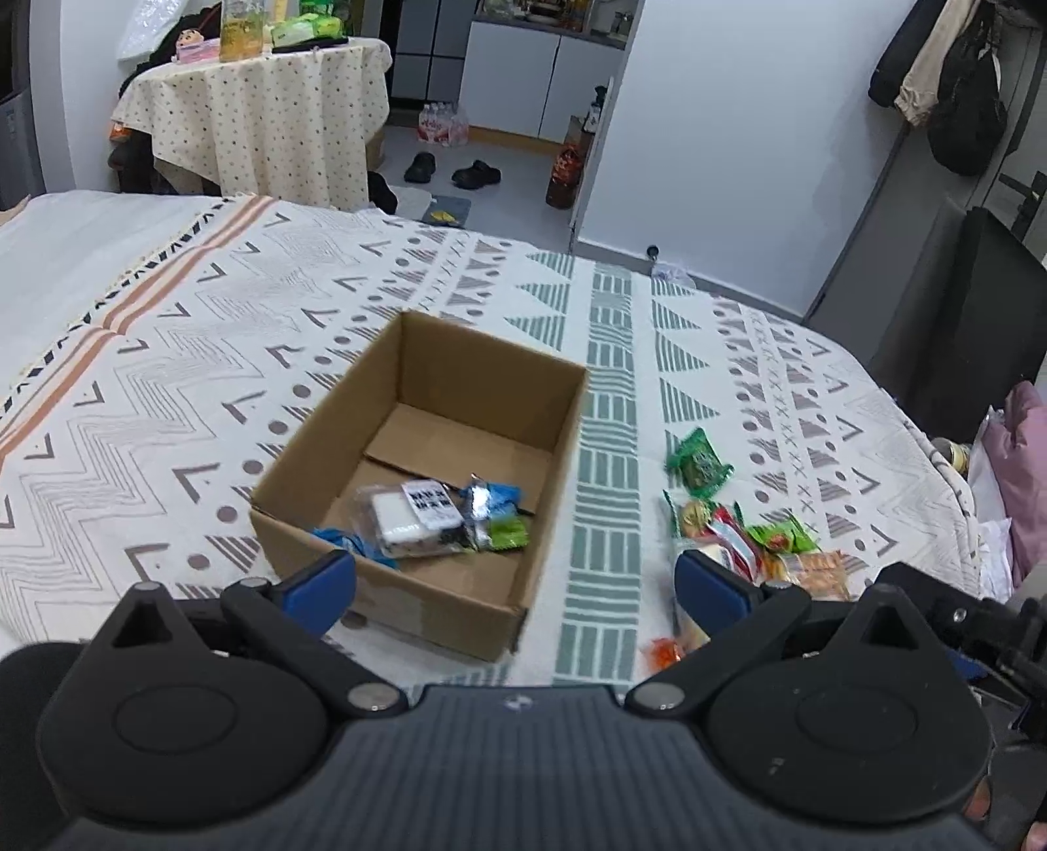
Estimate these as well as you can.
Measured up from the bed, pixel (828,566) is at 0.019 metres.
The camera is 0.309 metres above the bed.
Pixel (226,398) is 0.000 metres above the bed.
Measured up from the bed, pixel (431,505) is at 0.037 metres.
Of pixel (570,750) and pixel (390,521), pixel (390,521) is lower.
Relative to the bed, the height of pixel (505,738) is 0.247 metres.
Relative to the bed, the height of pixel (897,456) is 0.028 metres.
